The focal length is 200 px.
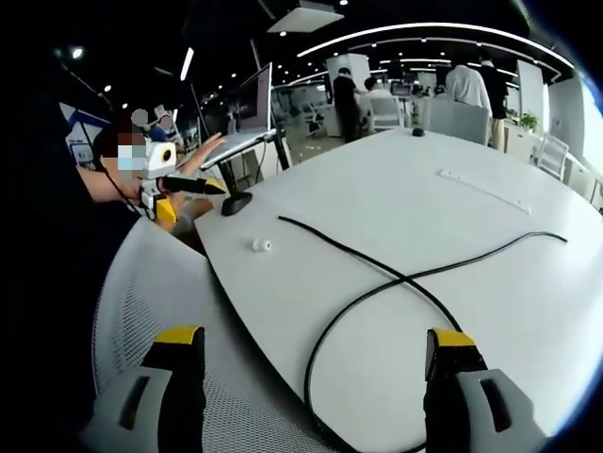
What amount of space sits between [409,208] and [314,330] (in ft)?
0.980

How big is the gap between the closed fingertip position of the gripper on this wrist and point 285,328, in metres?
0.122

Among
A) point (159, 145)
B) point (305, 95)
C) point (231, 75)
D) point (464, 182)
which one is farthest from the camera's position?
point (305, 95)

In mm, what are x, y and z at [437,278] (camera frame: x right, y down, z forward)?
(177, 61, 230)

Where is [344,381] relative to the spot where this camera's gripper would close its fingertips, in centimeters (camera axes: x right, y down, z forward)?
(3.2, 8.9, 3.7)

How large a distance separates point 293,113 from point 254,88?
5072mm

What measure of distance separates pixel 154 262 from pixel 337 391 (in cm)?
30.6

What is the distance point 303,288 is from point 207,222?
1.211ft

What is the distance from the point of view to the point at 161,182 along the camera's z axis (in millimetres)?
301

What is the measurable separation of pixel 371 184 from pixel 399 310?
341mm

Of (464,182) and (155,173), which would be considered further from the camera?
(464,182)

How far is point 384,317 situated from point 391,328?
0.017 metres

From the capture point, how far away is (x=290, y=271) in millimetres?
305

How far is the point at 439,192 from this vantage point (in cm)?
39.2

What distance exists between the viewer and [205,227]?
0.477 m

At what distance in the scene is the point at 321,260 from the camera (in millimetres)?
309

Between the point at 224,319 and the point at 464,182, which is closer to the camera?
the point at 224,319

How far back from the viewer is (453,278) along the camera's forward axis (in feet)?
0.727

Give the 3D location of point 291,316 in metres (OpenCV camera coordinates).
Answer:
(-0.023, 0.105, 0.241)

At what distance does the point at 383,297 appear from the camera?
0.233 meters

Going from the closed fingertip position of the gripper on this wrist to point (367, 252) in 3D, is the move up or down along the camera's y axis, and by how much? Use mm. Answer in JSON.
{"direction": "up", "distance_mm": 34}

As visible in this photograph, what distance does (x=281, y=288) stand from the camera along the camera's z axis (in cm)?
28.1

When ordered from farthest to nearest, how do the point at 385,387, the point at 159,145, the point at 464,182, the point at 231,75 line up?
the point at 231,75, the point at 464,182, the point at 159,145, the point at 385,387

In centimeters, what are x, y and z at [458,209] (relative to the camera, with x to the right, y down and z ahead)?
(30.9, -5.1, 32.8)

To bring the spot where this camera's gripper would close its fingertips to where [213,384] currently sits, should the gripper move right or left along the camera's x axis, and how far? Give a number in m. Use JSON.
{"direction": "left", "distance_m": 0.097}

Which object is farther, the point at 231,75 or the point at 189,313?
the point at 231,75

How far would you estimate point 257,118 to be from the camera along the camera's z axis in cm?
59.9
